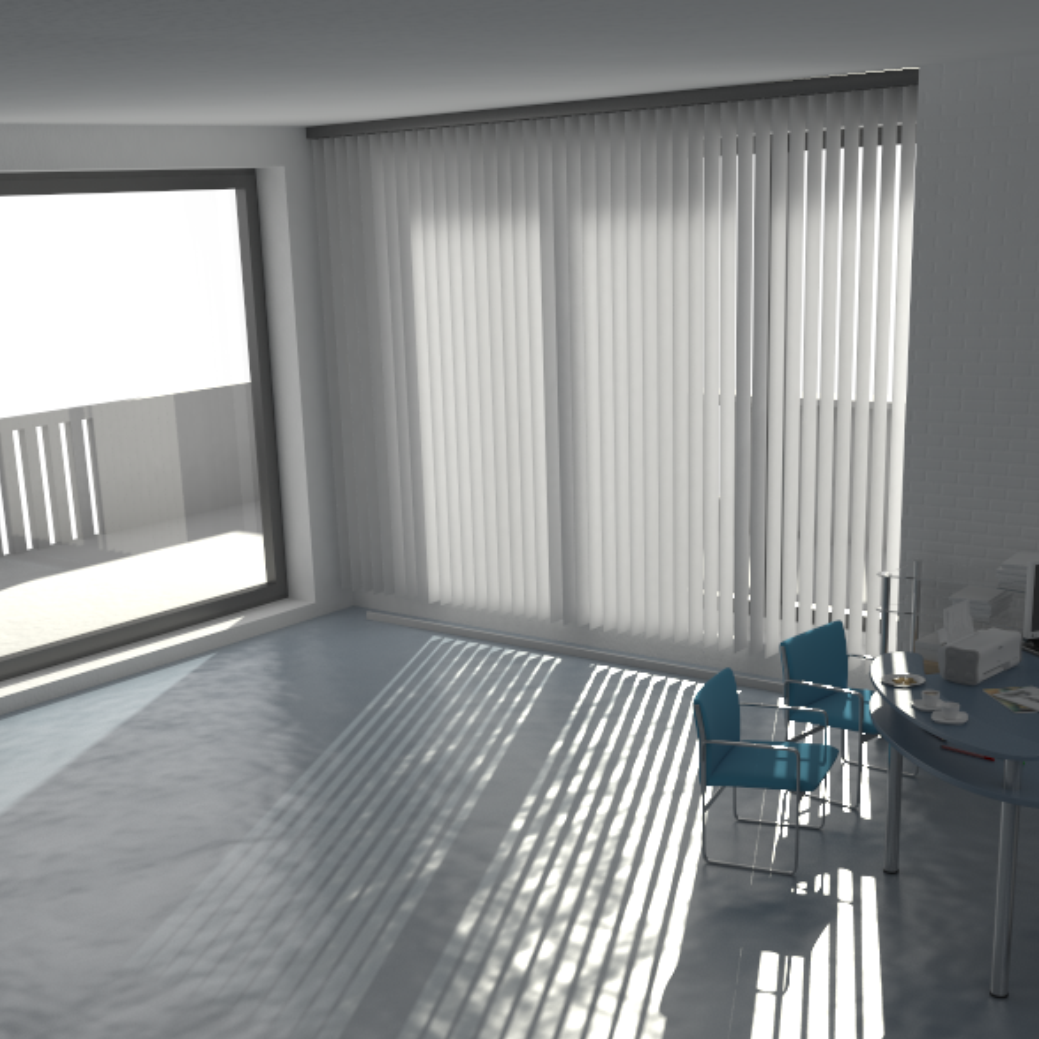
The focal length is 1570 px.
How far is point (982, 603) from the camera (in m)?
7.603
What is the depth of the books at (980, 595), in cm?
760.8
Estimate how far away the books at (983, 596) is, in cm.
761.2
